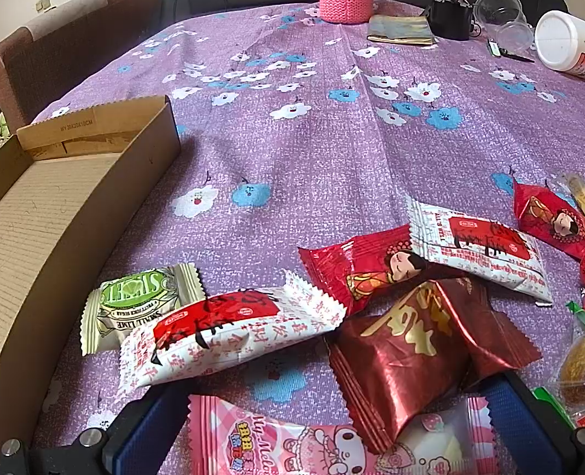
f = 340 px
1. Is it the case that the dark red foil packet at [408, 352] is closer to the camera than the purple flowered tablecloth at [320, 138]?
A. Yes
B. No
A
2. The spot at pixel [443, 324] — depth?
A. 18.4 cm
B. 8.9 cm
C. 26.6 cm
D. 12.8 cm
B
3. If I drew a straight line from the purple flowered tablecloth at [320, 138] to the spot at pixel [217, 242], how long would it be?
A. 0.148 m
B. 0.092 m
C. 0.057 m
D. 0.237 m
B
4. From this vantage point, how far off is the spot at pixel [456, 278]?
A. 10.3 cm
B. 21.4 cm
A
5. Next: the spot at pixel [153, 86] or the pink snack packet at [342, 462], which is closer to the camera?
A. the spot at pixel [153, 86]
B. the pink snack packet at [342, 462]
B
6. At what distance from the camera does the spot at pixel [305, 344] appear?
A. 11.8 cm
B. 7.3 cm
A
